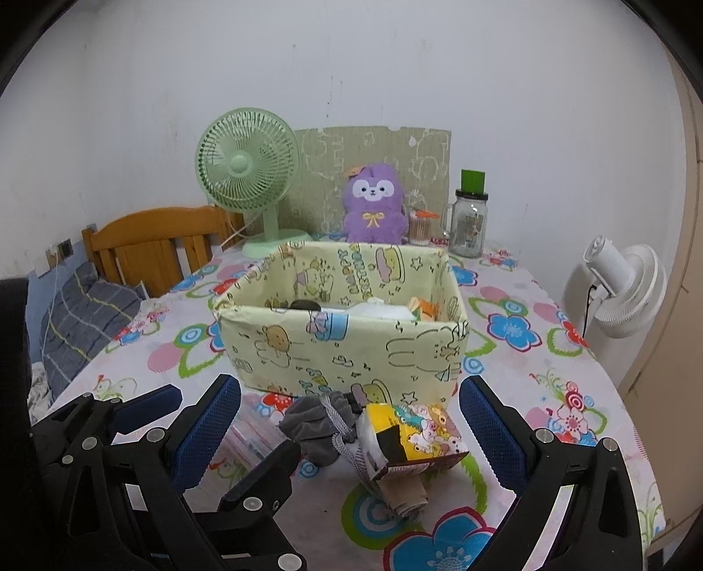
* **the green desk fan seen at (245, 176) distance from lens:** 434 mm
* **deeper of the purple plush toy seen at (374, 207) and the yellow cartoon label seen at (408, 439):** the purple plush toy
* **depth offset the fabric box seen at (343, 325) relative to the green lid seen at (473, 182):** -286 mm
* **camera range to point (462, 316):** 172 mm
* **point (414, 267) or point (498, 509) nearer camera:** point (498, 509)
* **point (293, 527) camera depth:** 131 mm
